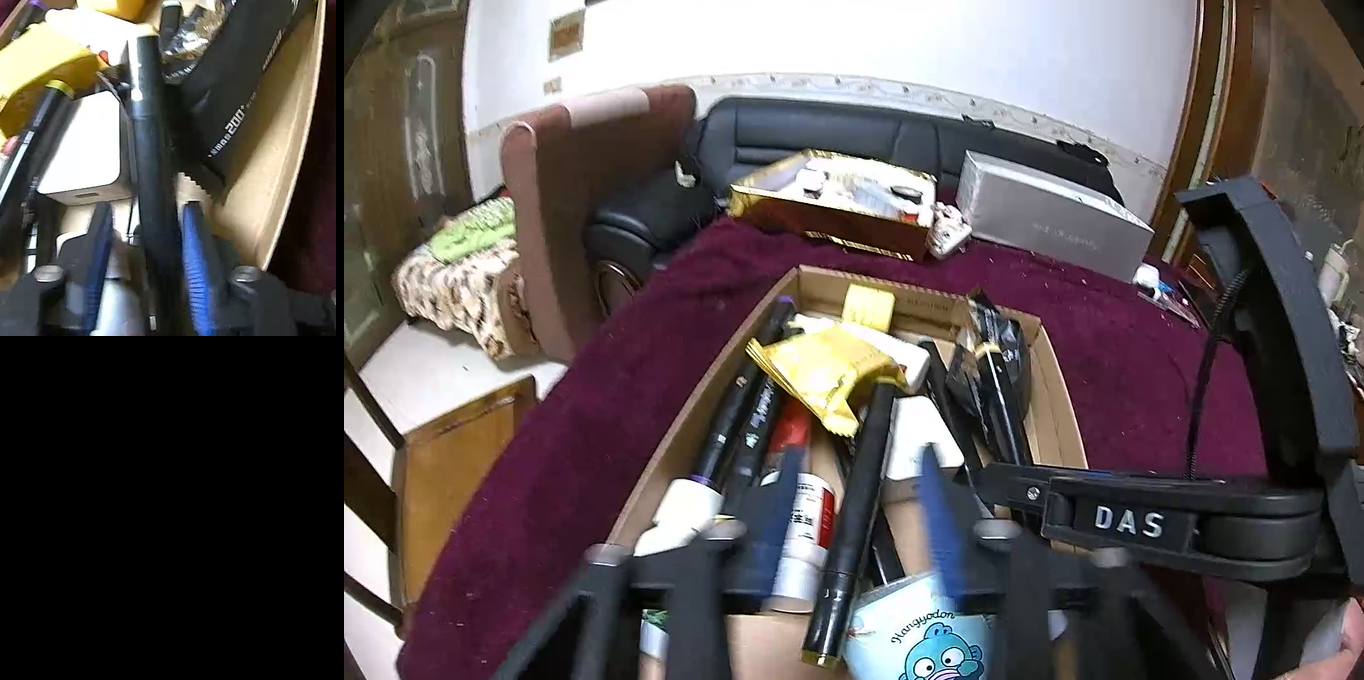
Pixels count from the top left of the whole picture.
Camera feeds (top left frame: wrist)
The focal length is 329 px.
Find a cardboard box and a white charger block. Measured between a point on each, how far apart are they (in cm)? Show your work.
Cardboard box: pixel (290, 110), depth: about 15.3 cm
White charger block: pixel (88, 149), depth: about 15.2 cm
Difference across the image: about 10.1 cm
Depth difference = 15.3 - 15.2 = 0.1 cm
Straight-line distance = sqrt(difference across the image^2 + depth difference^2) = sqrt(10.1^2 + 0.1^2) = 10.1 cm
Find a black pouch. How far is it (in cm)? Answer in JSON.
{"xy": [237, 57], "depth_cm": 13.3}
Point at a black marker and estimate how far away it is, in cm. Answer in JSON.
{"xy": [151, 152], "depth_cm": 12.1}
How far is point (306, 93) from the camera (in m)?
0.129
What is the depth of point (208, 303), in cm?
7.1
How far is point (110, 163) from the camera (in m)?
0.145
